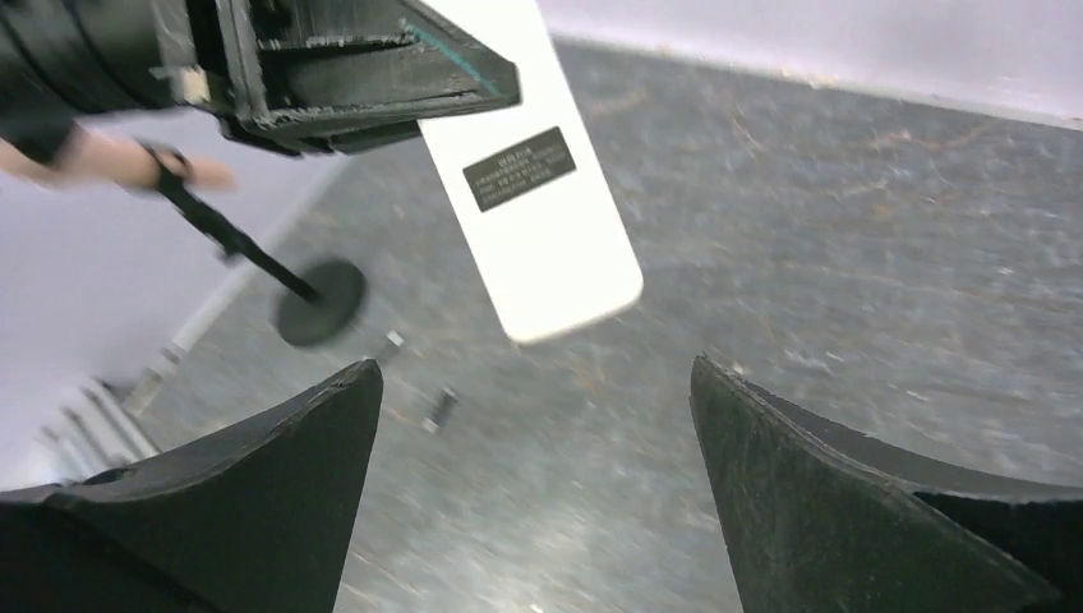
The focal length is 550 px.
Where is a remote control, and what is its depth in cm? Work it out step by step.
Position in the image: (543, 192)
Endpoints: (445, 188), (586, 133)
Size in the image = sqrt((586 - 445)**2 + (188 - 133)**2) = 151 px
True size ~ 5.3 cm
Depth = focal length * true size / size in the image = 550 * 5.3 / 151 = 19.3 cm
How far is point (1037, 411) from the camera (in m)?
0.39
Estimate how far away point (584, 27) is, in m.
0.74
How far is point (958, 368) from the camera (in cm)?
41.2
